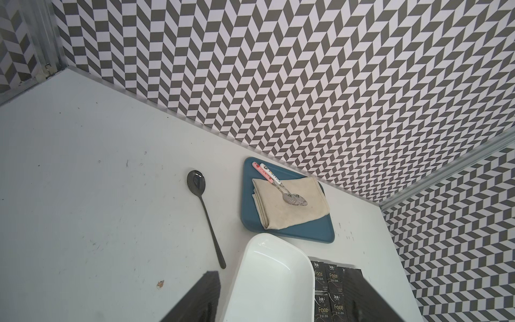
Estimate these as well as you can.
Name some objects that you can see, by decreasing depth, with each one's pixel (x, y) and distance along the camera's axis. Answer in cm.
1. blue tray: [321, 230], 55.8 cm
2. spoon with patterned handle: [299, 200], 54.1 cm
3. spoon with patterned handle: [289, 199], 52.3 cm
4. beige folded cloth: [274, 213], 47.3 cm
5. black box: [321, 283], 43.4 cm
6. black spoon: [196, 181], 41.6 cm
7. white plastic tray: [274, 281], 39.3 cm

